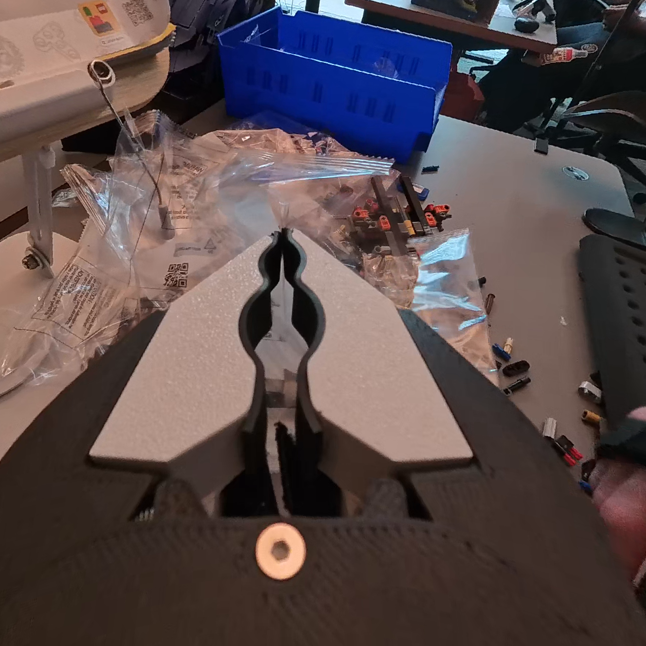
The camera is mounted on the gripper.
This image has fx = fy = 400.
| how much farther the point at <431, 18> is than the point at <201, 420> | 49.1 inches |
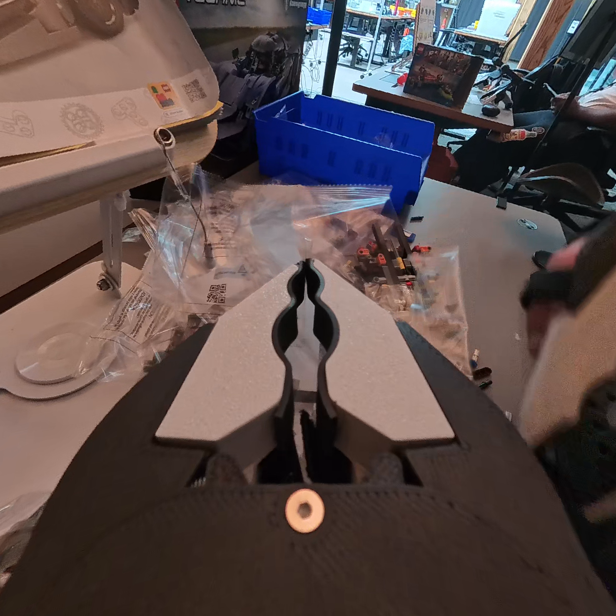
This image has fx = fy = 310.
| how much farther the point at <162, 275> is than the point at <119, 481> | 9.9 inches |
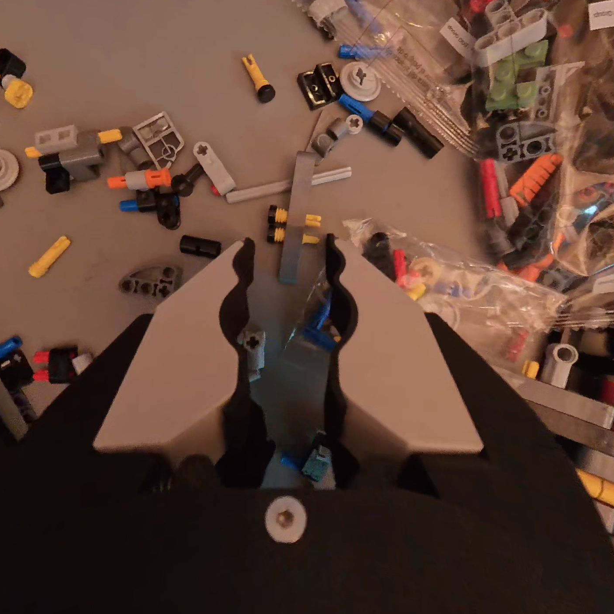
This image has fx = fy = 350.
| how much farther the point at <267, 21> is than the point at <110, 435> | 3.2 inches |
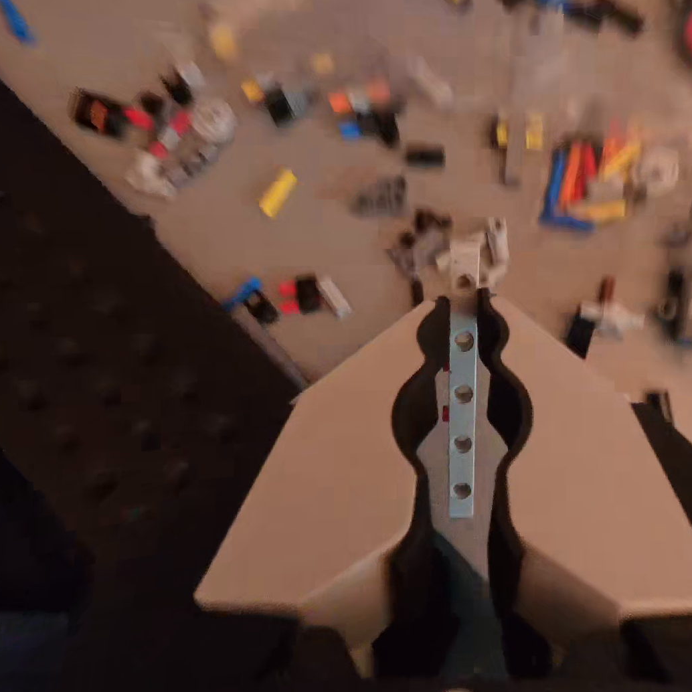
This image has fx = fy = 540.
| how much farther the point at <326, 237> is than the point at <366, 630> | 6.6 inches |
